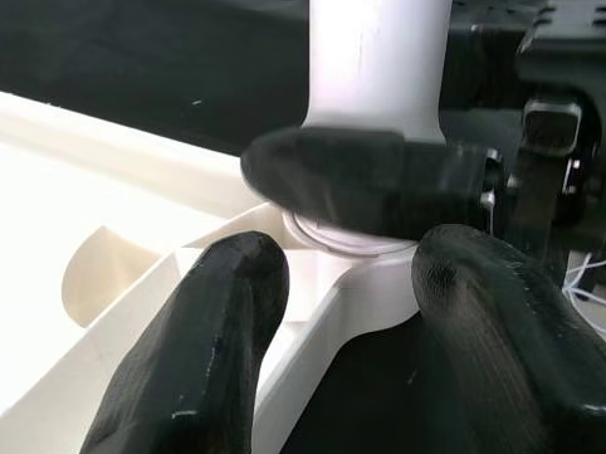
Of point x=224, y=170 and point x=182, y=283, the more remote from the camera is point x=224, y=170.
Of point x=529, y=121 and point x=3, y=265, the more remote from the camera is point x=3, y=265.
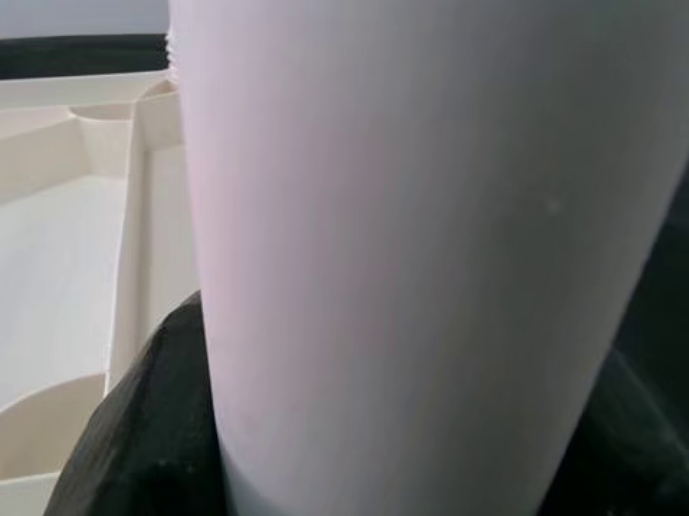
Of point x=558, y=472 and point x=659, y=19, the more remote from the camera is point x=558, y=472.
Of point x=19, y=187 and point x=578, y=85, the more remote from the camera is point x=19, y=187.
